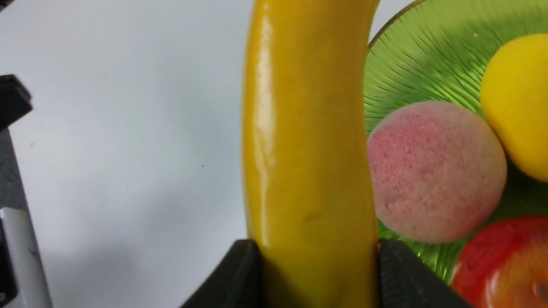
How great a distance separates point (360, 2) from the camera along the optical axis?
11.5cm

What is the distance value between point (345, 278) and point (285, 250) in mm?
15

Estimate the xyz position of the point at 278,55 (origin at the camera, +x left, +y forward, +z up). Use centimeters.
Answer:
(-0.1, 11.0, 2.3)

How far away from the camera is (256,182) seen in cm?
11.1

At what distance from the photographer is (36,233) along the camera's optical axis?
1.536ft

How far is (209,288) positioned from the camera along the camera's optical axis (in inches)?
3.63

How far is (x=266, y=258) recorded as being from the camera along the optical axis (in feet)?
0.353

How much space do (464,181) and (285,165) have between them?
16.4 cm

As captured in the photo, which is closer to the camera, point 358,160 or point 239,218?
point 358,160

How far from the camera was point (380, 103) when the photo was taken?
1.062ft

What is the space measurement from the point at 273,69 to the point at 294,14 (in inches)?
0.56

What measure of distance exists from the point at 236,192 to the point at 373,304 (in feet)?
0.930

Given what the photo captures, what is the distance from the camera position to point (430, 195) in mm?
243

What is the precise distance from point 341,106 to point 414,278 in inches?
1.67

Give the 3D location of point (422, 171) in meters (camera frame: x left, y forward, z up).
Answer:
(-0.079, 0.245, -0.009)

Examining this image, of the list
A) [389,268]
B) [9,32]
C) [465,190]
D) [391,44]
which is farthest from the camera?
[9,32]

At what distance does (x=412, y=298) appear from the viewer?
0.085 metres

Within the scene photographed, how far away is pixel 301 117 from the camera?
0.352ft

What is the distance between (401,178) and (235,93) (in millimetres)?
215

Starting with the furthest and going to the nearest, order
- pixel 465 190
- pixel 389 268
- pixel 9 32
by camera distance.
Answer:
pixel 9 32 → pixel 465 190 → pixel 389 268

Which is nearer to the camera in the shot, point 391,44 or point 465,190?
point 465,190

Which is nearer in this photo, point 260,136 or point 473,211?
point 260,136

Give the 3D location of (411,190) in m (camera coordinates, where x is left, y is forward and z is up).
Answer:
(-0.073, 0.247, -0.019)
